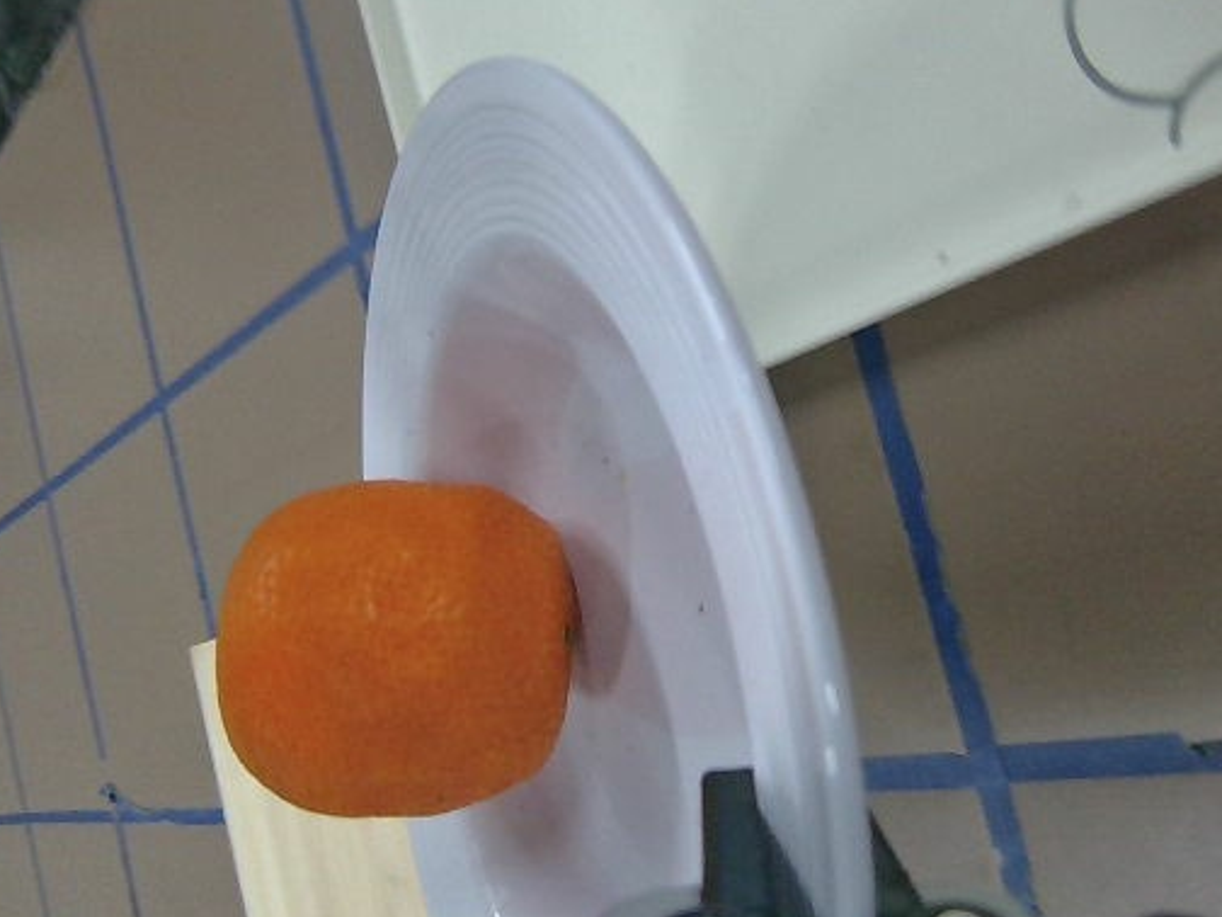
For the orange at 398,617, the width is 0.075 metres.
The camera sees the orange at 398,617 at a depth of 0.225 metres.
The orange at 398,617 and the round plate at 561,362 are 0.065 metres apart.
